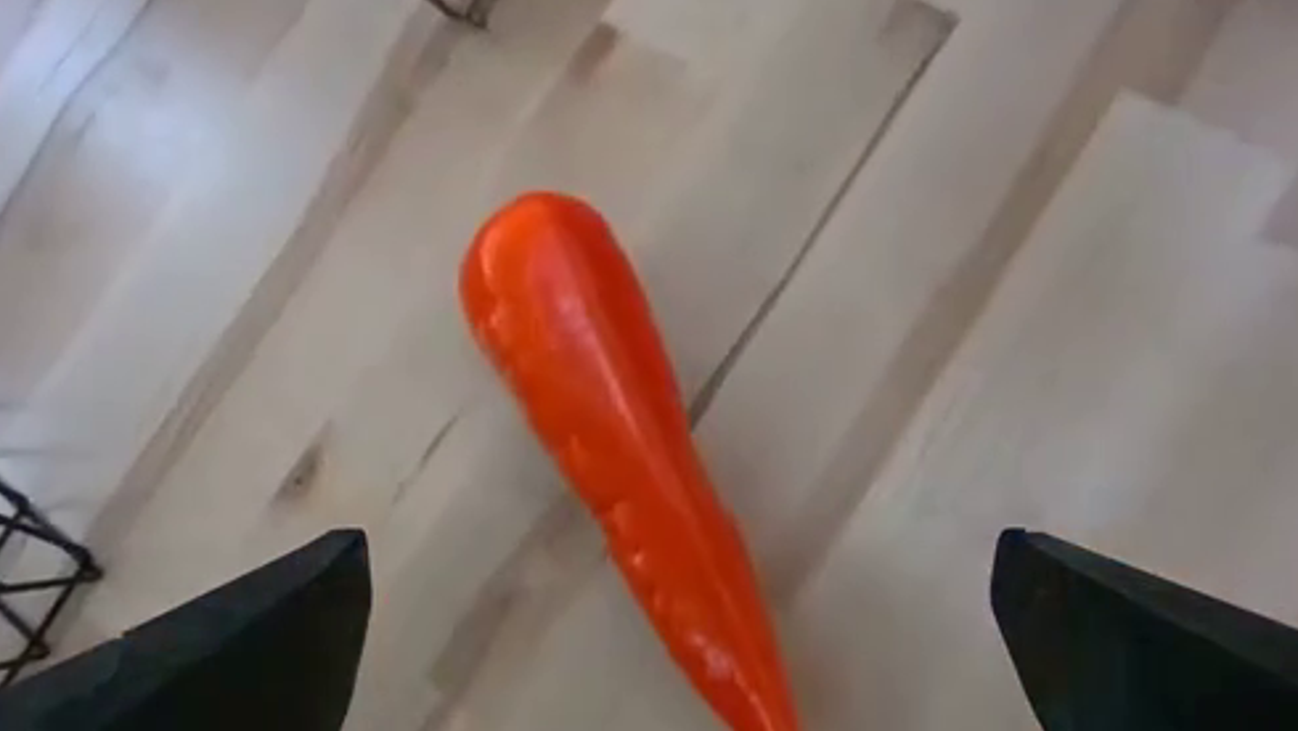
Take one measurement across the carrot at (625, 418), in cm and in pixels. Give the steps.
Physical span ≈ 12.2 cm
Opposite edges: (499, 213), (786, 680)
Apparent span = √((786 − 499)² + (680 − 213)²) = 548 px
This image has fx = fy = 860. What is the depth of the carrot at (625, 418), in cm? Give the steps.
Depth = focal length × physical span ÷ apparent span = 860 × 12.2 ÷ 548 = 19.1 cm
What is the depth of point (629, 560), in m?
0.191
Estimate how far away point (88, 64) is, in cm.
27.9
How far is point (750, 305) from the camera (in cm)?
22.0
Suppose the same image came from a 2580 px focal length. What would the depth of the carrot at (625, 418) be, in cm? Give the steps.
Depth = focal length × physical span ÷ apparent span = 2580 × 12.2 ÷ 548 = 57.4 cm
